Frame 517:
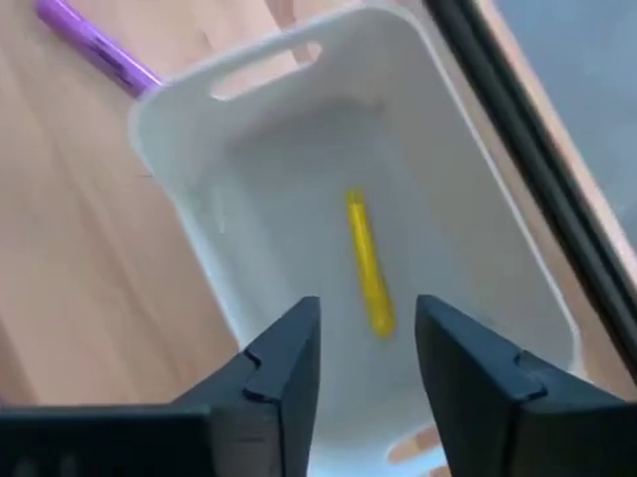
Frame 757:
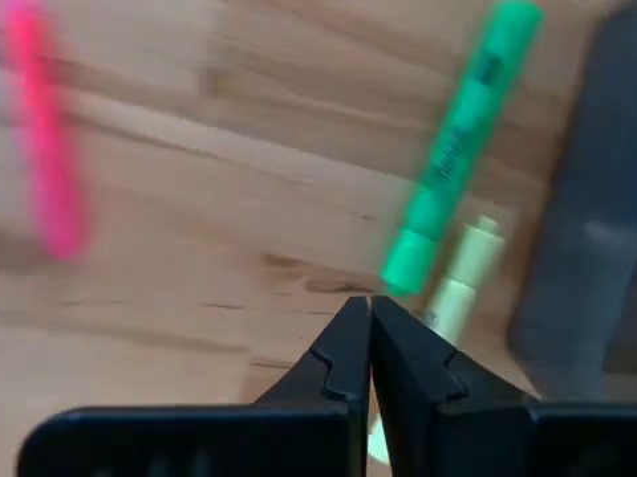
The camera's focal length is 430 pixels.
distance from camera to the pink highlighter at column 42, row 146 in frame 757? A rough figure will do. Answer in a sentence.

The camera sees the pink highlighter at column 42, row 146 in frame 757 at a depth of 16 centimetres.

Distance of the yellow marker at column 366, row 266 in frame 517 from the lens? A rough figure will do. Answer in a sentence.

Relative to the camera, the yellow marker at column 366, row 266 in frame 517 sits at a depth of 25 centimetres.

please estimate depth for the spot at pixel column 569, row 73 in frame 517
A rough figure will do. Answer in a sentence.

Seen from the camera, the spot at pixel column 569, row 73 in frame 517 lies at a depth of 124 centimetres.

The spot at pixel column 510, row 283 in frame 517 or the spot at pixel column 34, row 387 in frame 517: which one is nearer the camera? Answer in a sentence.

Between the spot at pixel column 34, row 387 in frame 517 and the spot at pixel column 510, row 283 in frame 517, the nearer to the camera turns out to be the spot at pixel column 510, row 283 in frame 517.

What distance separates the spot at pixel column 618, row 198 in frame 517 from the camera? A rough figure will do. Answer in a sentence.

The distance between the lens and the spot at pixel column 618, row 198 in frame 517 is 120 centimetres.

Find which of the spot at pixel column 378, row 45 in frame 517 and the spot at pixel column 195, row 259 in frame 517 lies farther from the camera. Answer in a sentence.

In terms of distance to the camera, between the spot at pixel column 378, row 45 in frame 517 and the spot at pixel column 195, row 259 in frame 517 the larger belongs to the spot at pixel column 195, row 259 in frame 517.

